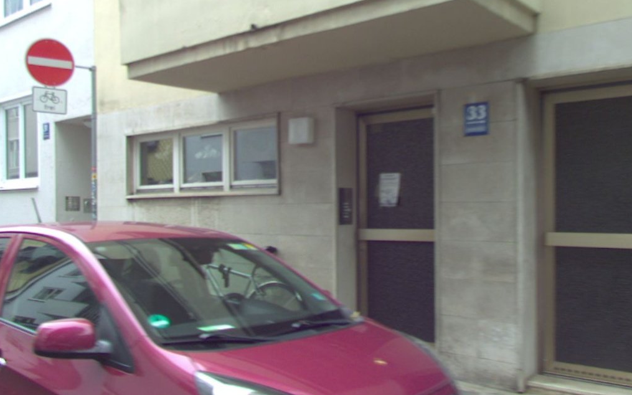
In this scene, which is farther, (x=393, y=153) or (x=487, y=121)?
(x=393, y=153)

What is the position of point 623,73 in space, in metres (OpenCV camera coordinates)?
(2.19, -0.86, 4.52)

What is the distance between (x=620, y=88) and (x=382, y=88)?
1860 millimetres

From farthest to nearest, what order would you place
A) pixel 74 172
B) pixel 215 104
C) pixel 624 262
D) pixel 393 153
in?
pixel 74 172 → pixel 215 104 → pixel 393 153 → pixel 624 262

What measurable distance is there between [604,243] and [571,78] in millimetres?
1221

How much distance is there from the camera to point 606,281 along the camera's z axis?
4593 mm

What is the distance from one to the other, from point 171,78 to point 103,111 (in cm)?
262

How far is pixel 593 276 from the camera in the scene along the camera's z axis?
465 cm

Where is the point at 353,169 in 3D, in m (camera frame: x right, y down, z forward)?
(0.36, -0.25, 5.95)

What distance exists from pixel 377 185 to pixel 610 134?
6.73 feet

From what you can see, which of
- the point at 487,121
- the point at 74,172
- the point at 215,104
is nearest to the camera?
the point at 487,121

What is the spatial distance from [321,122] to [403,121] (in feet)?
2.55

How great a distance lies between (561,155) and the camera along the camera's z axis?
484cm

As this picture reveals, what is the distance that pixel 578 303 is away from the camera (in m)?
4.69

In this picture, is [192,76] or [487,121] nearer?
[487,121]

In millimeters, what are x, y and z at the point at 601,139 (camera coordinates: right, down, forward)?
(2085, -407, 4623)

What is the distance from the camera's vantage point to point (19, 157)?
10.3 m

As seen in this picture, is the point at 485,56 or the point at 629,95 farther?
the point at 485,56

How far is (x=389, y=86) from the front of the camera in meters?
5.43

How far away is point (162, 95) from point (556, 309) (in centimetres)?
490

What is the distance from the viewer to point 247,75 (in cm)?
594

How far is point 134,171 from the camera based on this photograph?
786 cm

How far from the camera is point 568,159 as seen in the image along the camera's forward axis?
15.5 feet
